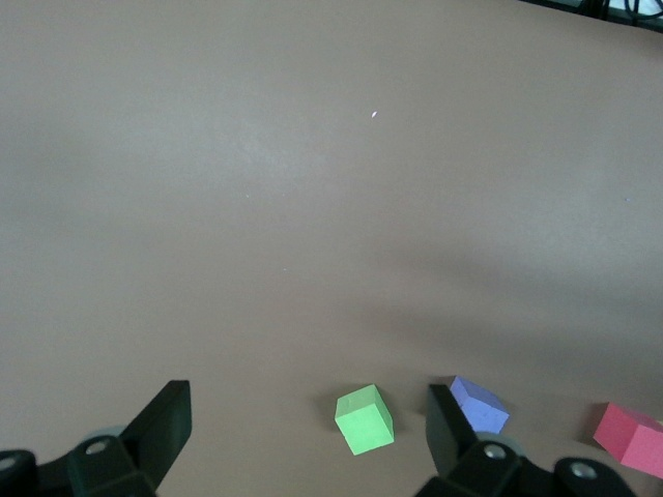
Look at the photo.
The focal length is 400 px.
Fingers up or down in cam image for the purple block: down
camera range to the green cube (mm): 533
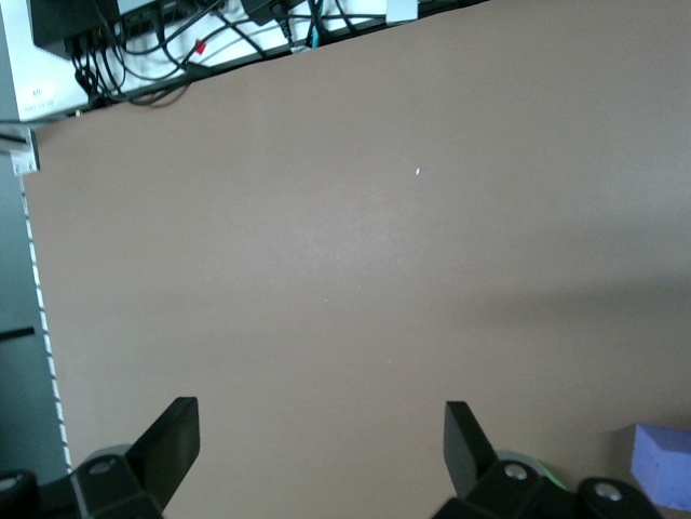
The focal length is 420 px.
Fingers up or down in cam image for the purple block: down
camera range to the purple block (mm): 420
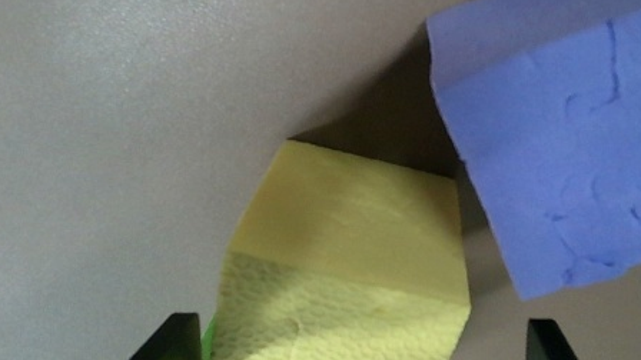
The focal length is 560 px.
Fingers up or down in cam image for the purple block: up
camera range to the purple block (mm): 107
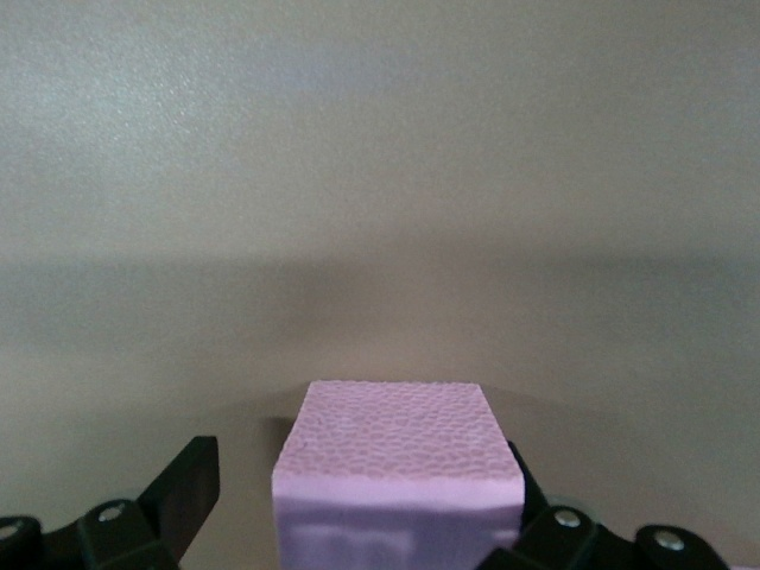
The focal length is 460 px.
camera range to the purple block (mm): 107
